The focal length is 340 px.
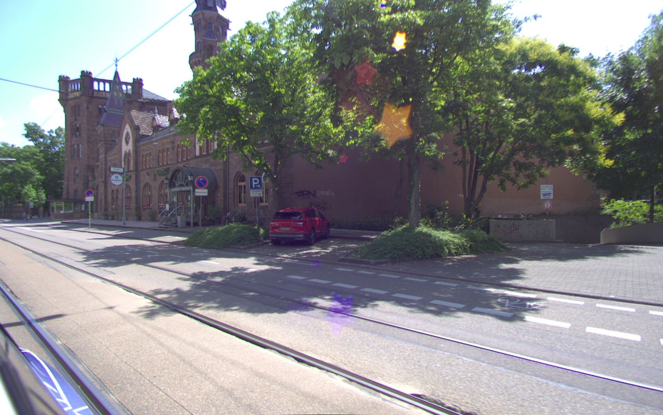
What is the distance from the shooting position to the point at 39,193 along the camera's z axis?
3056 inches

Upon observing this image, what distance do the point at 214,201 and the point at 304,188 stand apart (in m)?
8.55

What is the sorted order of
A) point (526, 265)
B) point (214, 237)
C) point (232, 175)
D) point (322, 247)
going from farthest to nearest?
point (232, 175)
point (214, 237)
point (322, 247)
point (526, 265)

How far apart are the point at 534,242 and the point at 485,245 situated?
366cm

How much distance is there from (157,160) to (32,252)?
2223cm

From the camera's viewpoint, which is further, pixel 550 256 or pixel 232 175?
pixel 232 175

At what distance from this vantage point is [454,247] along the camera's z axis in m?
10.9

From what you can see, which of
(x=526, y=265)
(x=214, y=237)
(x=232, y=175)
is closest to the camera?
(x=526, y=265)

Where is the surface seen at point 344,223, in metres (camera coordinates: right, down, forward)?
(1.27, 1.14, 23.61)

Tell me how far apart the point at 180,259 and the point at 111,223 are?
32.2 m

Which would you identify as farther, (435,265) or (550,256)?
(550,256)

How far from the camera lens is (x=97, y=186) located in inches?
1814

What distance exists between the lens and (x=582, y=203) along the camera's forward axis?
3299 cm

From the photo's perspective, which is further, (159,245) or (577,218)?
(577,218)

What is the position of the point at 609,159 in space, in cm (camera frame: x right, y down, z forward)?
(1272, -203, 1548)

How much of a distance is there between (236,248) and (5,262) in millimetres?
7061

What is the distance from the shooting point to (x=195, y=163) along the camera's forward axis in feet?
92.2

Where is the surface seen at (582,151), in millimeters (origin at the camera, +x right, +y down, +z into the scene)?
(11502, -2371, 15485)

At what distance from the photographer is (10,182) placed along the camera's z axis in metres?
70.9

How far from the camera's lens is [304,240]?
14.1 m

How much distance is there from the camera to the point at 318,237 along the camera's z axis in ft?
51.5

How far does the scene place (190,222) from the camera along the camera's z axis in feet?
80.1

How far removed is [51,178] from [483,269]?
9691 cm
